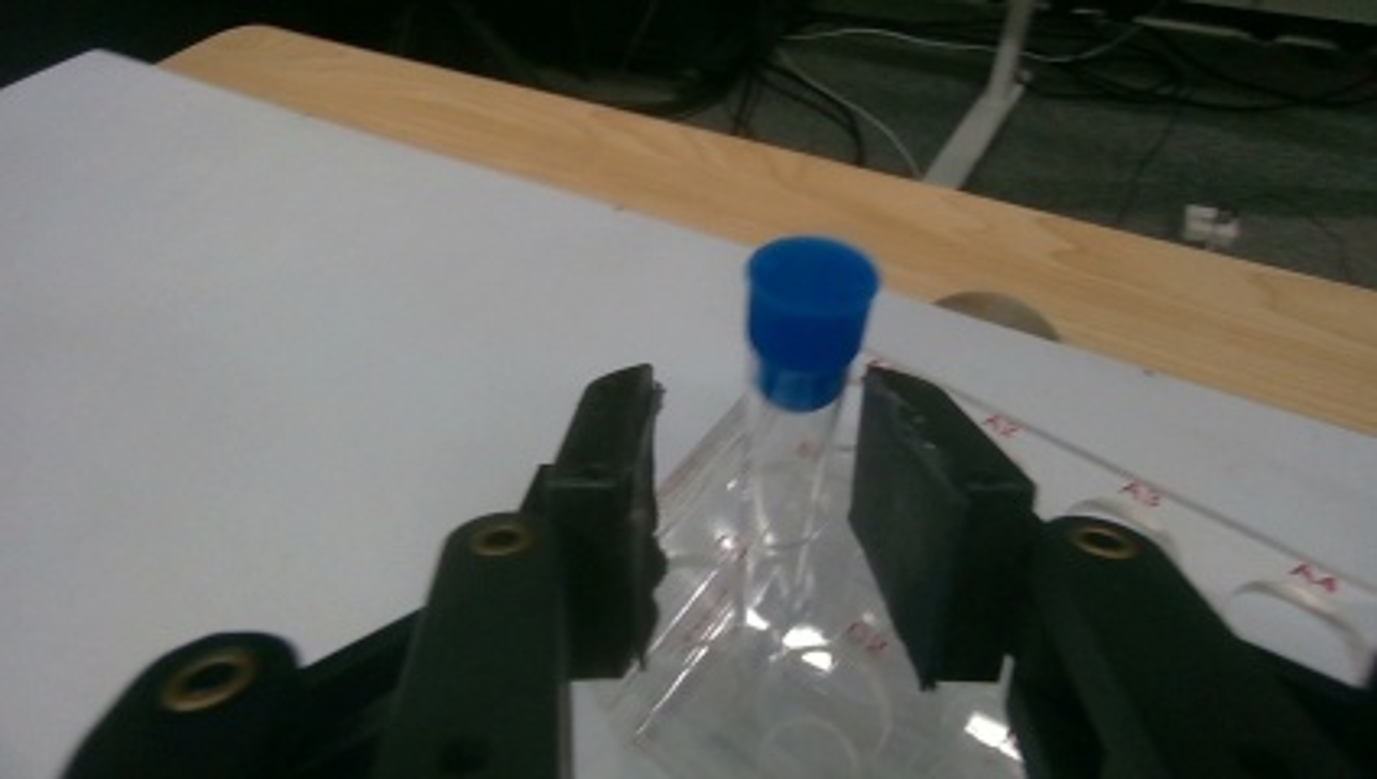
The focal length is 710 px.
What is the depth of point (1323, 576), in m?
0.176
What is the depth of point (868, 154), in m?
1.396
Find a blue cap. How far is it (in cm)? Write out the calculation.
Location: (816, 280)
Edge pixels: (813, 238), (813, 407)
Span in pixels = 407 - 238 = 169 px
Real span ≈ 2.1 cm
Distance = focal length × real span / span in pixels = 710 × 2.1 / 169 = 8.8 cm
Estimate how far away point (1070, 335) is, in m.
0.259
